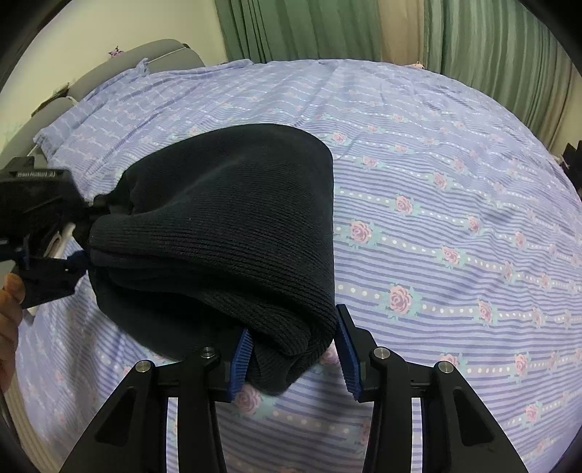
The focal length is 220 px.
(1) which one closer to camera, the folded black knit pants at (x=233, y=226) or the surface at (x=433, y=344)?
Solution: The folded black knit pants at (x=233, y=226).
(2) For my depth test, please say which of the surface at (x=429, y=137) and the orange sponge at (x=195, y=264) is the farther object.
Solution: No orange sponge in this image.
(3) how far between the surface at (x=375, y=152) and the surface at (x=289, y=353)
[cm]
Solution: 25.0 centimetres.
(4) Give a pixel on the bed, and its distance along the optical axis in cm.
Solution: (x=455, y=204), 19.7 centimetres
